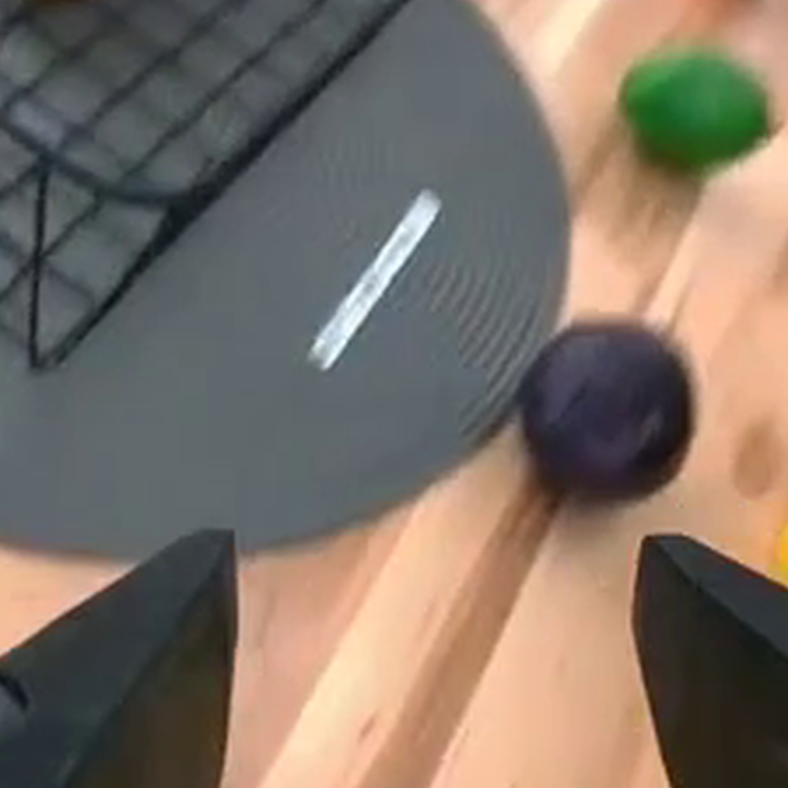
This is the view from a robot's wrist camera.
> Could you tell me whether the green fruit @ (691, 99) would fit into a gap 30 millimeters wide?
nope
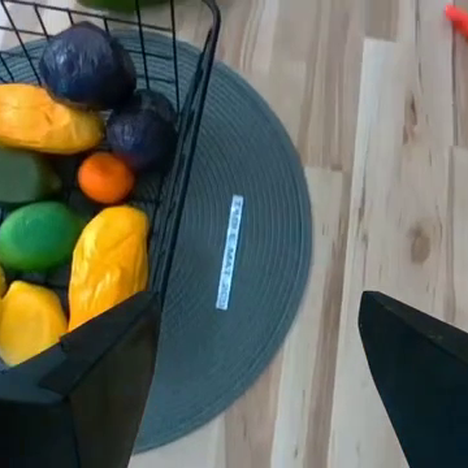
> Could you tell me whether the small orange fruit @ (104, 174) would fit into a gap 70 millimeters wide?
yep
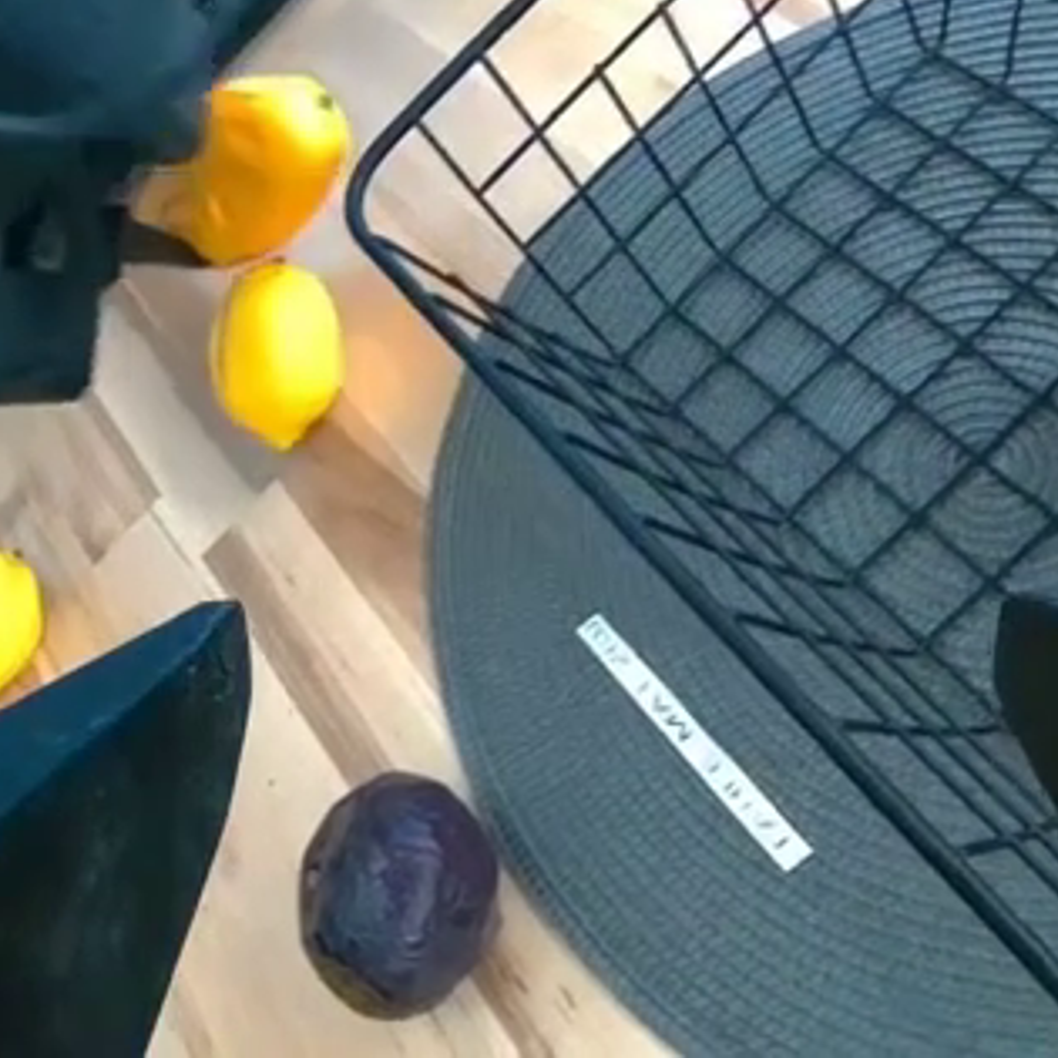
> Could you tell me whether the dark purple plum @ (398, 878) would fit into a gap 30 millimeters wide?
nope
